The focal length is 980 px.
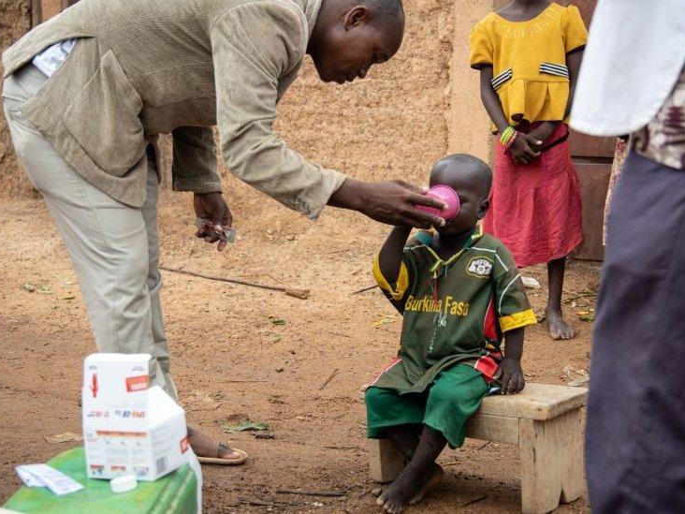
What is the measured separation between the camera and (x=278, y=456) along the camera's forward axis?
3651 millimetres

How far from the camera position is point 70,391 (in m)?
4.47

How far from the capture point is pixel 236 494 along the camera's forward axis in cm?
325

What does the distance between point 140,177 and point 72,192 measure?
228mm

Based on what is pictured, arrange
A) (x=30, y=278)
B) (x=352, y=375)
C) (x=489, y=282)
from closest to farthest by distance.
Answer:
(x=489, y=282) → (x=352, y=375) → (x=30, y=278)

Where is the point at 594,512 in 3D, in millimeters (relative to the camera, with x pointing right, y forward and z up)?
(441, 1716, -447)

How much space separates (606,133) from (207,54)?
152 cm

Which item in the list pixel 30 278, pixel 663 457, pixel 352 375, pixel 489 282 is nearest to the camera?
pixel 663 457

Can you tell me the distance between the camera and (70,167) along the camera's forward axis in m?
2.96

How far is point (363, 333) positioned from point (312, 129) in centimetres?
175

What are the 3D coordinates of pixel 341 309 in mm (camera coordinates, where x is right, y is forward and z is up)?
(-8, 5770, -308)

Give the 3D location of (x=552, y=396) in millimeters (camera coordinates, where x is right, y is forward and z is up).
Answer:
(664, 3101, -440)

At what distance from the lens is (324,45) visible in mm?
2875

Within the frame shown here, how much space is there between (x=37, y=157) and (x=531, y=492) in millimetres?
1833

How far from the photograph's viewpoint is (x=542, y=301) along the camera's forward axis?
5733 mm

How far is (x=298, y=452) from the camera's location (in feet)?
12.2

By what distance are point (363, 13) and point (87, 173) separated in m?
0.95

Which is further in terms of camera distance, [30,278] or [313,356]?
[30,278]

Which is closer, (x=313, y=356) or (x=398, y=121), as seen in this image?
(x=313, y=356)

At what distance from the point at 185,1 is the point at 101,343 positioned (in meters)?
1.06

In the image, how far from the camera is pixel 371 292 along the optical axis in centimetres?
600

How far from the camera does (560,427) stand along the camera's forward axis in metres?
3.15

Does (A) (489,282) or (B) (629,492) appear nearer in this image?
(B) (629,492)
